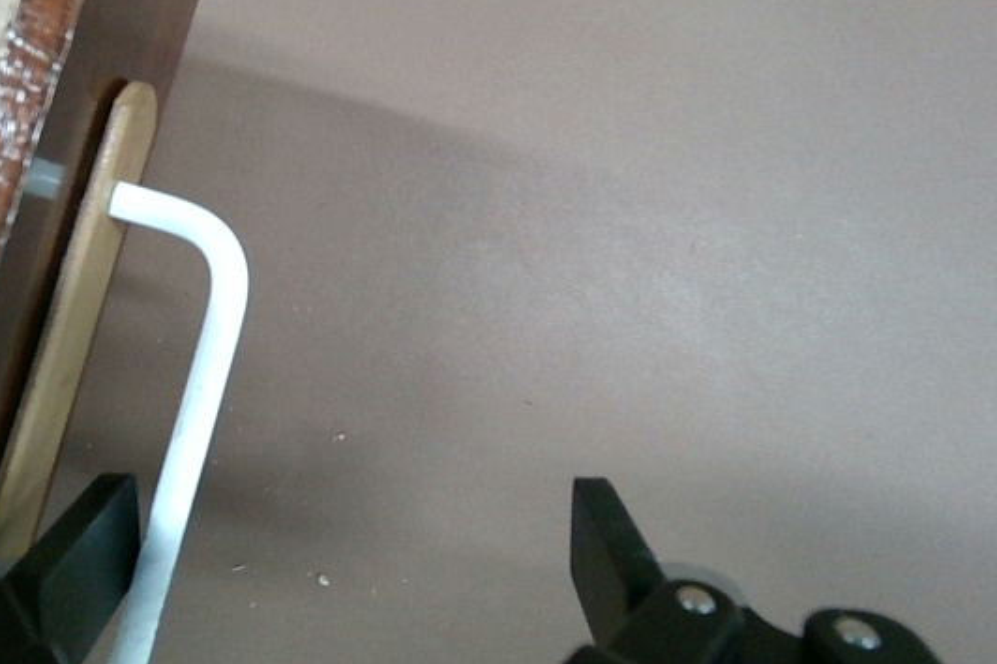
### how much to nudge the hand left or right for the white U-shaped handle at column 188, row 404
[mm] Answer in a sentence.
The left-right offset of the white U-shaped handle at column 188, row 404 with respect to the end effector is 31 mm left.

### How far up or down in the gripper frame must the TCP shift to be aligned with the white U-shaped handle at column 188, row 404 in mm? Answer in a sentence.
Looking through the wrist camera, the vertical separation between the gripper's forward line and the white U-shaped handle at column 188, row 404 is 33 mm up.

